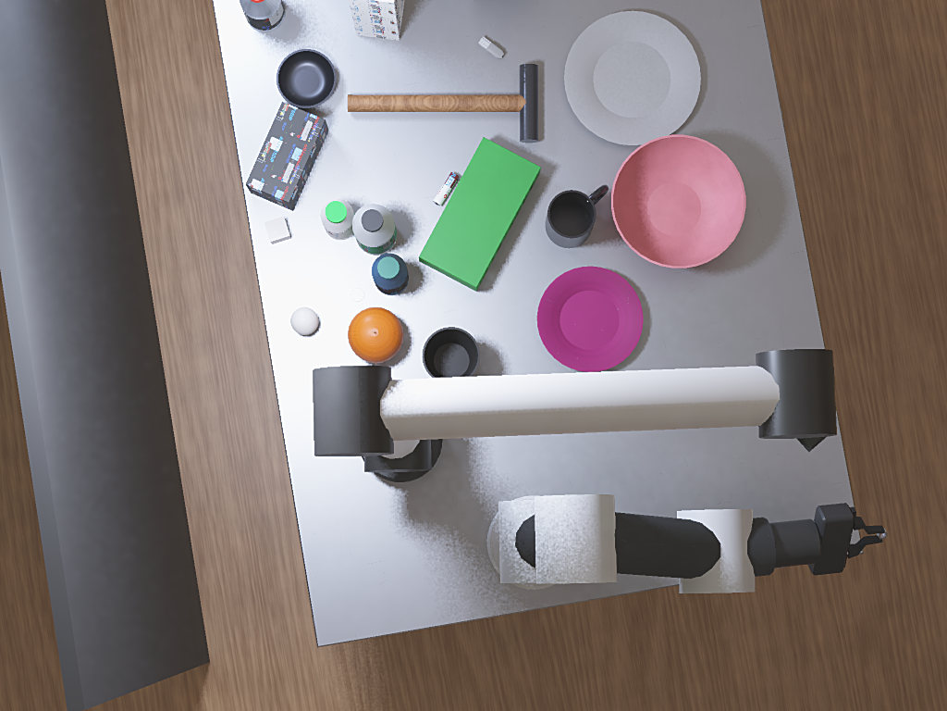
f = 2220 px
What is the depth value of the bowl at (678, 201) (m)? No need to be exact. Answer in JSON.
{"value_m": 3.2}
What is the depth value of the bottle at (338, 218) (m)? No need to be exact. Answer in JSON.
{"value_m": 3.1}
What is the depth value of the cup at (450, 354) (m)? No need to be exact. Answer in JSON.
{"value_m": 3.2}
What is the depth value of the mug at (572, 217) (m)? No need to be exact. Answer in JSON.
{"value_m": 3.2}
